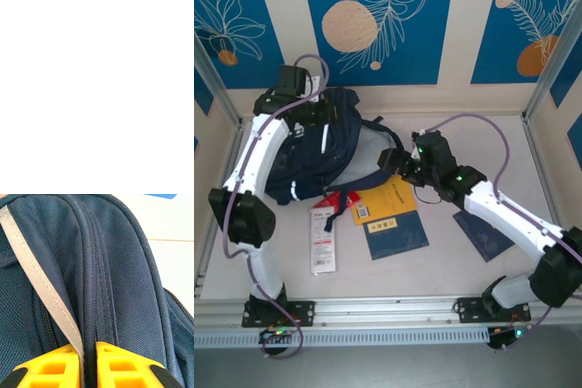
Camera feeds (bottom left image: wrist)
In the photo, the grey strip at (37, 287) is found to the left of the gripper.
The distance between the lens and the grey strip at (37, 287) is 82 mm.
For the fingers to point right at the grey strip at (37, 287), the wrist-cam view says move up.
